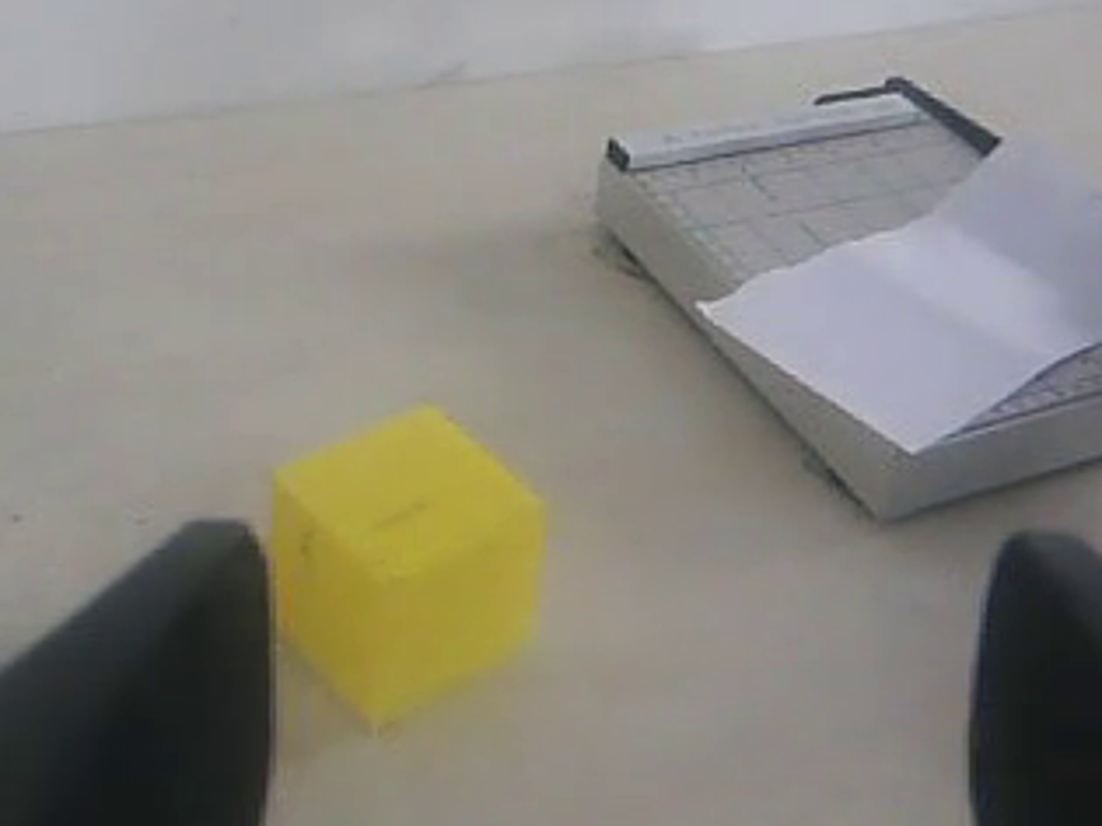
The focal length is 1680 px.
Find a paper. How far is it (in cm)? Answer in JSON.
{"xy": [918, 323], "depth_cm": 66.3}
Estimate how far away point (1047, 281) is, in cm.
70.4
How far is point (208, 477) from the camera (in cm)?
59.7
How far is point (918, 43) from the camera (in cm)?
98.1
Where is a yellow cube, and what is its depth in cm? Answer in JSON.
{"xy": [404, 551], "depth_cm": 49.3}
